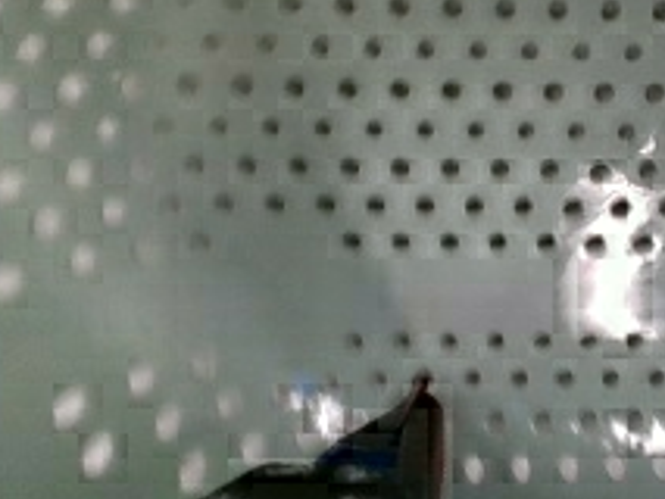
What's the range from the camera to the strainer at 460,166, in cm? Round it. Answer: 18 centimeters.
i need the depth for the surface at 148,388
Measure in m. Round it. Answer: 0.19 meters.
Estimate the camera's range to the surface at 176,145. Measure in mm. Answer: 191 millimeters.
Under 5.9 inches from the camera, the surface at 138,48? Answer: No.
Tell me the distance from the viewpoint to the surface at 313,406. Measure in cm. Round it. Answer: 19 centimeters.
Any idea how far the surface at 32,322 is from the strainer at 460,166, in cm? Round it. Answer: 9 centimeters.
